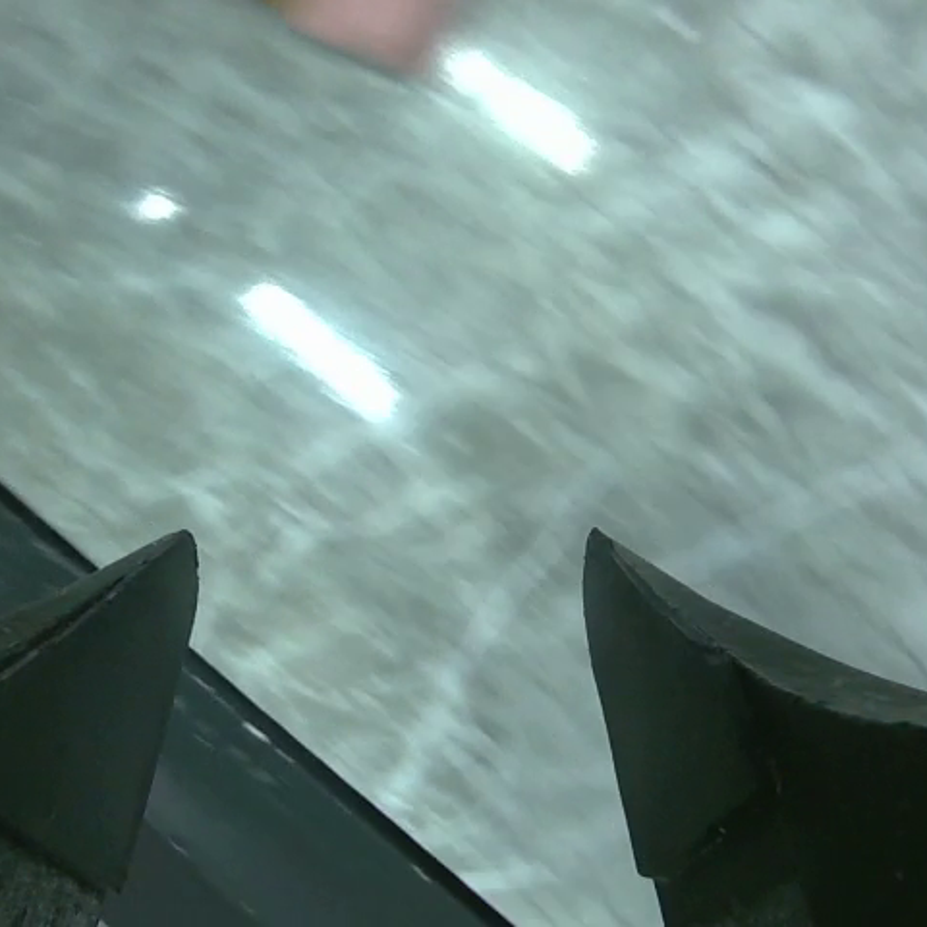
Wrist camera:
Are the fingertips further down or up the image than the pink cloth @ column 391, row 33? Down
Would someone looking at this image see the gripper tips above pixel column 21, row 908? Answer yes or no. Yes
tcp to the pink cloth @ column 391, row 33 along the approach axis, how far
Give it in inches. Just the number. 6.3
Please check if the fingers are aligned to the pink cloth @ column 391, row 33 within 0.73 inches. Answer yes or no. No
